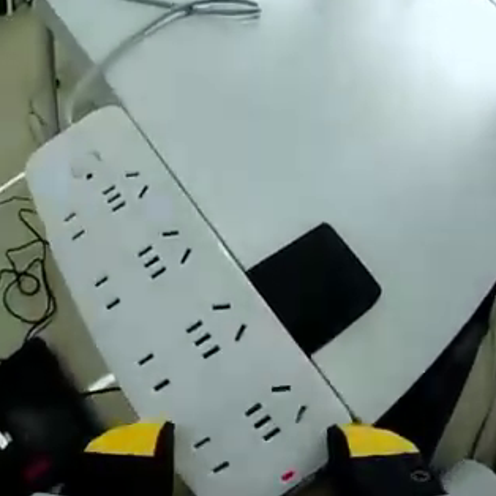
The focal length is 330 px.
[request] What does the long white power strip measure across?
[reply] It's about 7.2 centimetres across.
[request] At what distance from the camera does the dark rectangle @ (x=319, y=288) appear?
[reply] It's roughly 16.0 centimetres from the lens.
